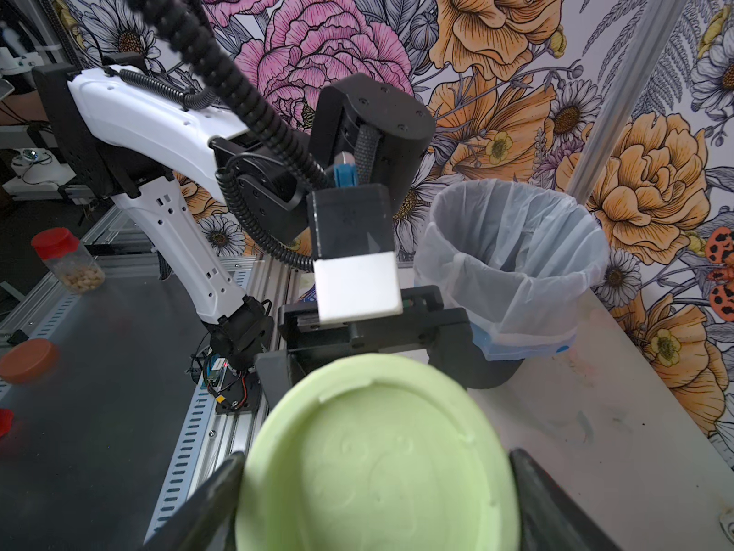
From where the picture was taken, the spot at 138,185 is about 37.1cm away.
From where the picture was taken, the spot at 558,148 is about 67.9cm away.
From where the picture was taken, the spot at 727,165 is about 45.6cm away.
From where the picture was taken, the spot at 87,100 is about 29.6cm away.
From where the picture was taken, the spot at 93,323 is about 66.1cm away.
